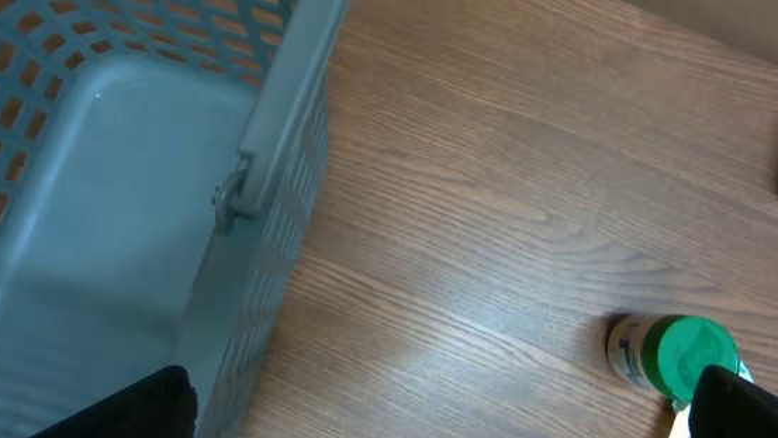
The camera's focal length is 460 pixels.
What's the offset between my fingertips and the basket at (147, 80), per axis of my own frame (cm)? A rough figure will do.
Travel 25 centimetres to the left, 1 centimetre up and 37 centimetres forward.
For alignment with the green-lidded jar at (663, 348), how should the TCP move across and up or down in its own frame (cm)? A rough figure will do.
The in-plane displacement from the gripper axis to the green-lidded jar at (663, 348) amounts to 16 centimetres to the right and 12 centimetres down.
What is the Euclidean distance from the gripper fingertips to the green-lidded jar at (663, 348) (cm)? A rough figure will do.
I'd put it at 25 centimetres.
